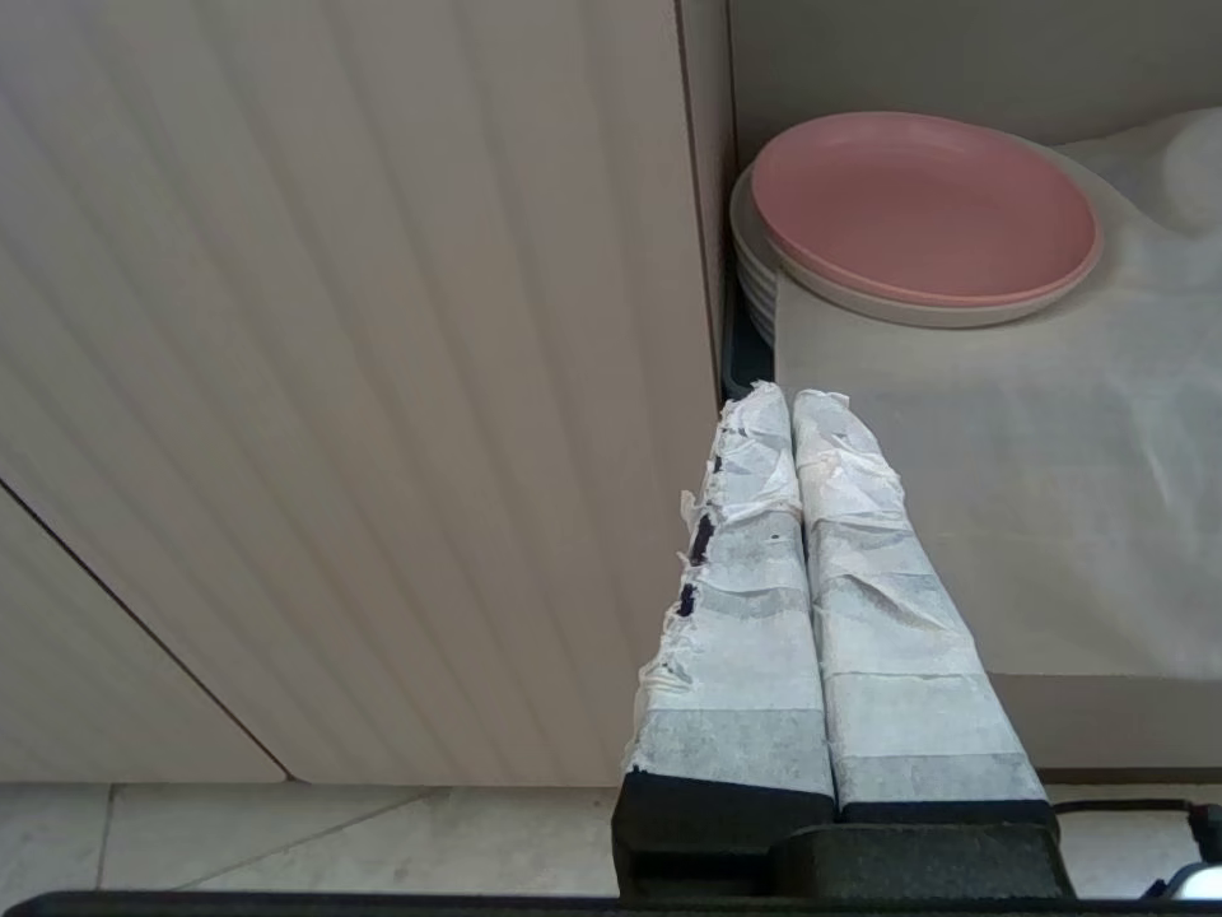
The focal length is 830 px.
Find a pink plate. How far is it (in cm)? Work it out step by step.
Position in the image: (919, 208)
Edges: (752, 191), (1097, 229)
Size in pixels = sqrt((1097 - 752)**2 + (229 - 191)**2) = 347 px
Real size ~ 19.1 cm
Distance from the camera = focal length * real size / size in pixels = 830 * 19.1 / 347 = 45.7 cm
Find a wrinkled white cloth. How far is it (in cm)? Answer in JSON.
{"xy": [1213, 456], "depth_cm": 41.8}
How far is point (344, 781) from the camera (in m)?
0.675
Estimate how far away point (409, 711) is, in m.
0.584
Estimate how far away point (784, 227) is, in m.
0.441
